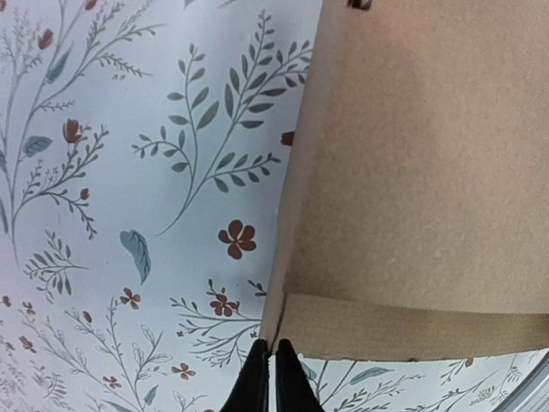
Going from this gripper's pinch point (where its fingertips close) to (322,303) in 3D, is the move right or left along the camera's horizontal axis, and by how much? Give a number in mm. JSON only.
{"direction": "right", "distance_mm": 18}

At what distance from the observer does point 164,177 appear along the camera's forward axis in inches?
4.64

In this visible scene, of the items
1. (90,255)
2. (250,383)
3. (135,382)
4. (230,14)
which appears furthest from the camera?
(135,382)

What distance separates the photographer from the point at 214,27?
10.2 centimetres

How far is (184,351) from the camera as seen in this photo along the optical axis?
0.14m

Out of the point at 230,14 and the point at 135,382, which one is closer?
the point at 230,14

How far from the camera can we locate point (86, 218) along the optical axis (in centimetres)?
12.3

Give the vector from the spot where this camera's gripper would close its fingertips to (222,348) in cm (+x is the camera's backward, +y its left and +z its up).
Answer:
(-4.8, 2.7, -2.6)

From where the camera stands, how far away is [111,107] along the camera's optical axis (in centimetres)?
11.0

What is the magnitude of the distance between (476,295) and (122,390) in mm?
212

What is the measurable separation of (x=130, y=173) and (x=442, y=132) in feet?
0.38

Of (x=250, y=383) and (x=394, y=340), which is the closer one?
(x=250, y=383)

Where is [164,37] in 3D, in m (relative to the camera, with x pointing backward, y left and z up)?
(-0.103, 0.045, 0.068)

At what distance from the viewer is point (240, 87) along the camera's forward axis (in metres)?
0.11

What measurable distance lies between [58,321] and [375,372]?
19.7 cm

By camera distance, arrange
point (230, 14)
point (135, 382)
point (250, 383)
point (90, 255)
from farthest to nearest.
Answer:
1. point (135, 382)
2. point (90, 255)
3. point (230, 14)
4. point (250, 383)

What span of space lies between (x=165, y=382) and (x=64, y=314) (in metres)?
0.08

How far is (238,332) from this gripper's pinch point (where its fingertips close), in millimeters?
50

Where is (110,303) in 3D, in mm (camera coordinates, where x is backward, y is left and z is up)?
(-135, 88, -55)

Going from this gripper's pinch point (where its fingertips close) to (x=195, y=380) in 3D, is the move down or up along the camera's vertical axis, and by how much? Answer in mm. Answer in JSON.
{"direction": "down", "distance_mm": 54}

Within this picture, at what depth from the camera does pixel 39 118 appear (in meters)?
0.11

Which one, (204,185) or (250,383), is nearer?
(250,383)

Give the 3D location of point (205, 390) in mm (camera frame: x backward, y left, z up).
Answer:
(-150, 41, -116)

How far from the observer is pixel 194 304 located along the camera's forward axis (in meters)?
0.13

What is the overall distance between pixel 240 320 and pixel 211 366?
4.0 centimetres

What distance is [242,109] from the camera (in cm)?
11.1

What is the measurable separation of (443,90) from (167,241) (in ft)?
0.39
